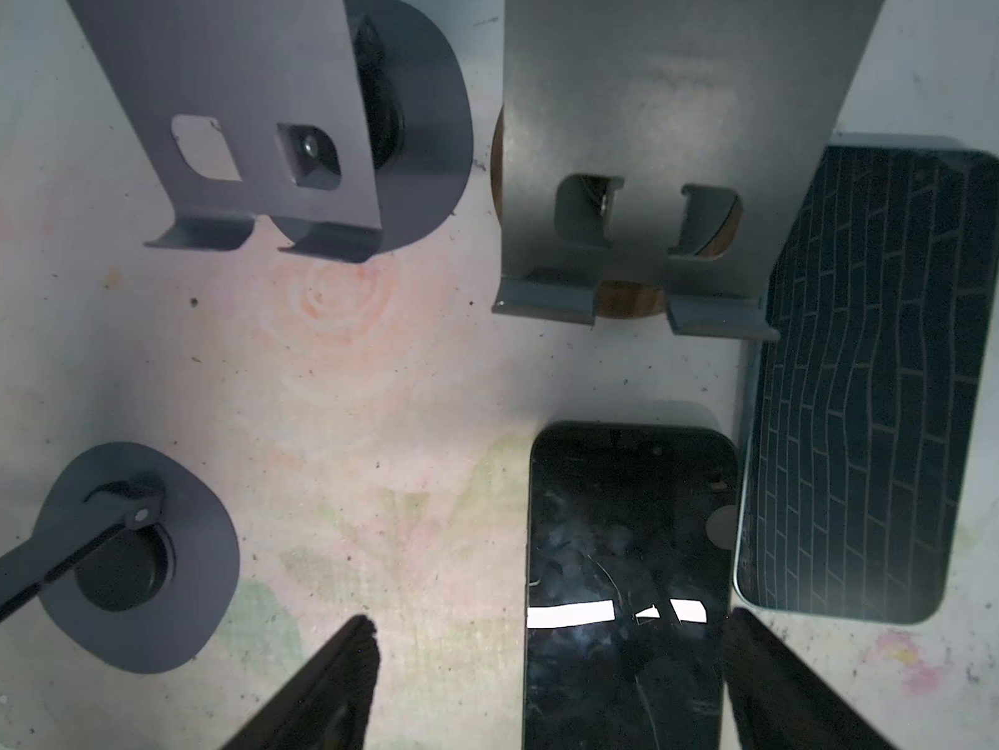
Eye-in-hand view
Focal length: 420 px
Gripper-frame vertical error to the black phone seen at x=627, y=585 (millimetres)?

down 38 mm

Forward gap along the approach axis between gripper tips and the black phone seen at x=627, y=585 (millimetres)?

about 44 mm

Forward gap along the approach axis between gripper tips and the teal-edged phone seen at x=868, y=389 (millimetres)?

about 64 mm

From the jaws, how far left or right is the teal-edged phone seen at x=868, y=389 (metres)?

right 0.111 m

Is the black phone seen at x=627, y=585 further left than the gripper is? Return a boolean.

false

